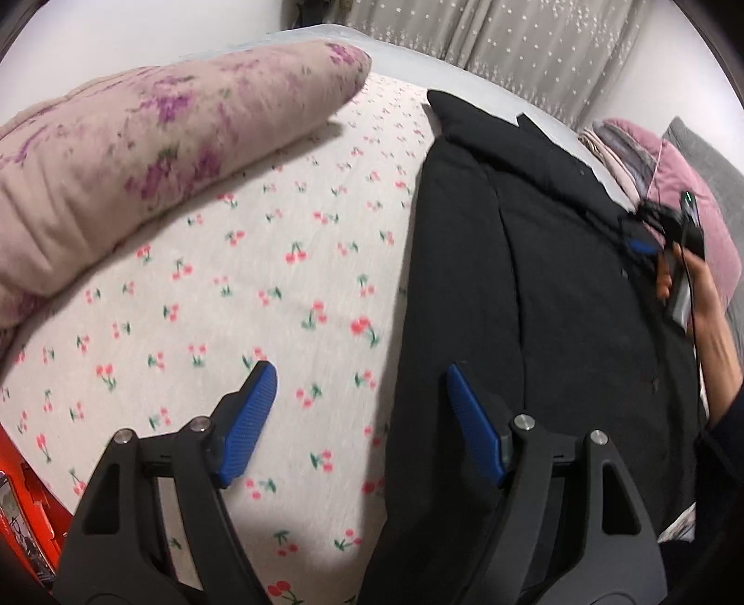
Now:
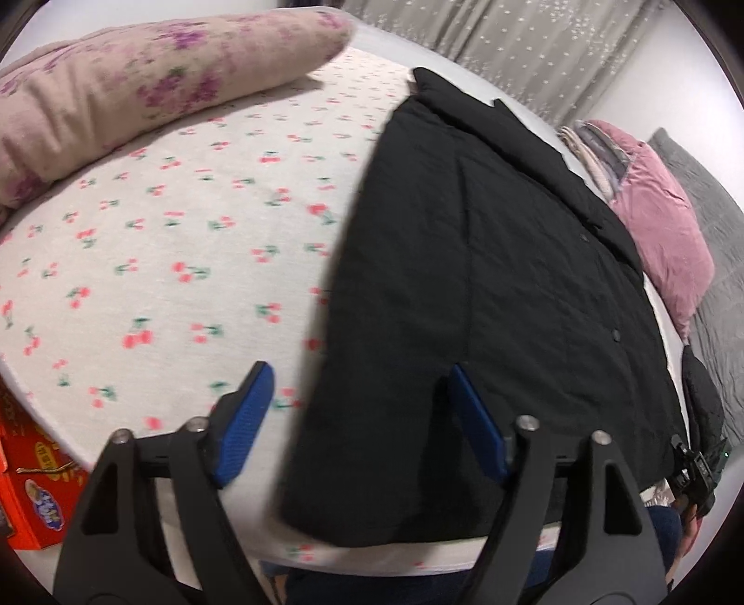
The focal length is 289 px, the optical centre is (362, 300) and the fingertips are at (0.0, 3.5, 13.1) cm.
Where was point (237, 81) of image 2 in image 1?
[243, 149]
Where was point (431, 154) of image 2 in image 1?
[474, 220]
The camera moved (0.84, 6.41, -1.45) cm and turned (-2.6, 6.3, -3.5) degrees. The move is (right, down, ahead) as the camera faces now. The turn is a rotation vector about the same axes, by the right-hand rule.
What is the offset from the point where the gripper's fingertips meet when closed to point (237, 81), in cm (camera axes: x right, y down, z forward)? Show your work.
In image 1: (243, 149)
Lens distortion: too large to triangulate
Depth by eye ≈ 17.9 cm
Right of the camera ≈ -10.9 cm
Down from the camera ≈ -19.2 cm
Offset = (right, down, depth) - fingertips = (-10.9, -19.2, 17.9) - (0.0, 3.5, 13.1) = (-10.9, -22.7, 4.8) cm
Between the fingers? no
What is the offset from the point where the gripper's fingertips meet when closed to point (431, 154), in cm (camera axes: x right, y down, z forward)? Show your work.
In image 1: (474, 220)
Lens distortion: too large to triangulate
Depth by eye ≈ 23.5 cm
Right of the camera ≈ 6.3 cm
Down from the camera ≈ -13.4 cm
Offset = (right, down, depth) - fingertips = (6.3, -13.4, 23.5) - (0.0, 3.5, 13.1) = (6.3, -16.9, 10.4) cm
Between the fingers? no
